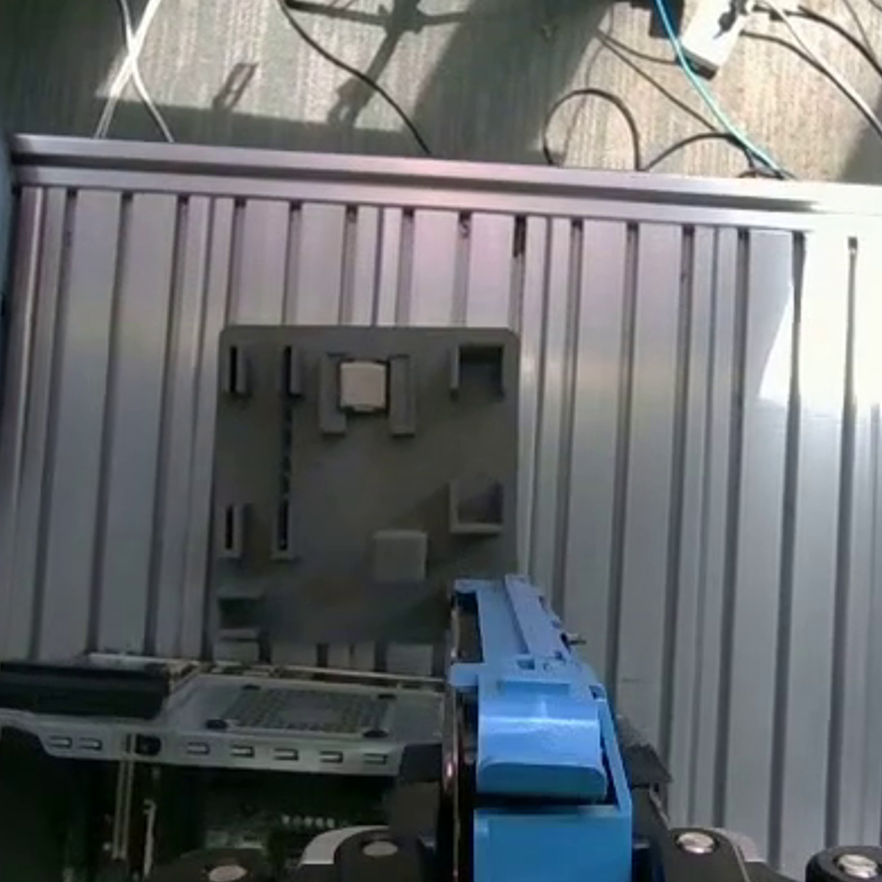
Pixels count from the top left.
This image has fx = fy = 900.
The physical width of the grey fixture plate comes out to 20 centimeters.
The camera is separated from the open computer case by 58 centimeters.
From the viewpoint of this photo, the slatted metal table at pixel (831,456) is 63 centimeters away.
